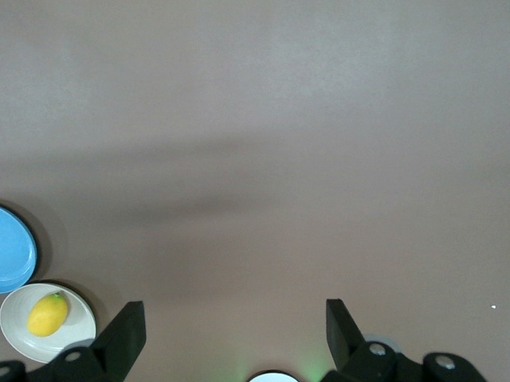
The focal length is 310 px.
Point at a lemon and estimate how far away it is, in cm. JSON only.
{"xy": [48, 314], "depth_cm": 60.5}
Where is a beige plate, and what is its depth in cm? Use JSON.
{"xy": [16, 338], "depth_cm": 65.6}
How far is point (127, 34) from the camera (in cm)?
50.3
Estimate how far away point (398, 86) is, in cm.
51.7
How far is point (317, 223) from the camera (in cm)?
59.2
